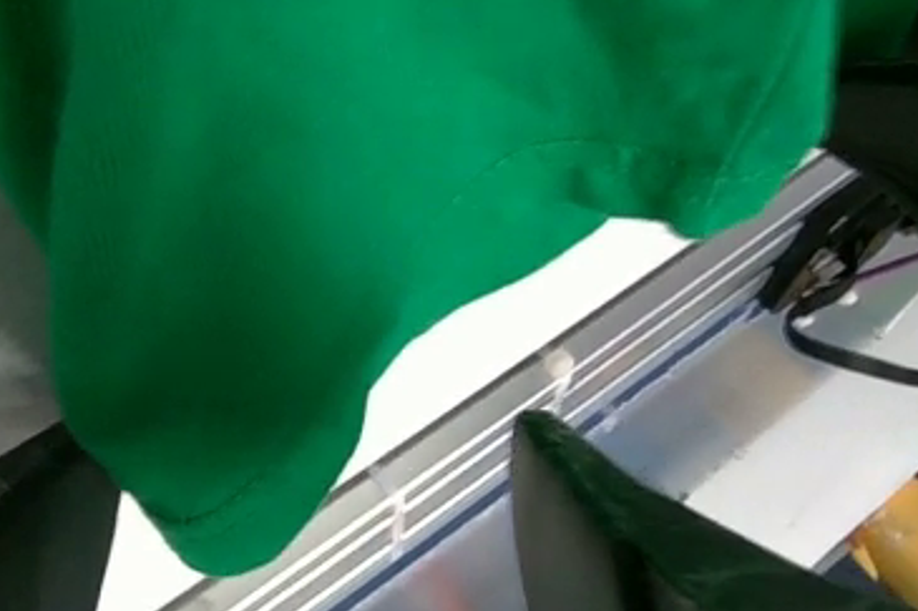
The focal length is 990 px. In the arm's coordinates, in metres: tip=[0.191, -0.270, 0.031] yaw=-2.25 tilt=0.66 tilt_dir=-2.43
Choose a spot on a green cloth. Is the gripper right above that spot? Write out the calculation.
Green cloth: at (315, 13)
Where the gripper would land: (307, 429)
Offset right in the picture ≈ 0.011 m
Offset up in the picture ≈ 0.068 m
Picture right, in the arm's axes = (cos(yaw), sin(yaw)) = (cos(-2.25), sin(-2.25)) = (-0.628, -0.778)
Picture up, in the arm's axes = (-sin(yaw), cos(yaw)) = (0.778, -0.628)
Move = offset right × picture right + offset up × picture up = 0.011 × (-0.628, -0.778) + 0.068 × (0.778, -0.628) = (0.046, -0.051) m
Target = tip + move = (0.191, -0.270) + (0.046, -0.051) = (0.237, -0.321) m
Length of the move = √(0.046² + (-0.051)²) = 0.069 m
Lined up (within 0.02 m)? 0.069 ≥ 0.02, so no
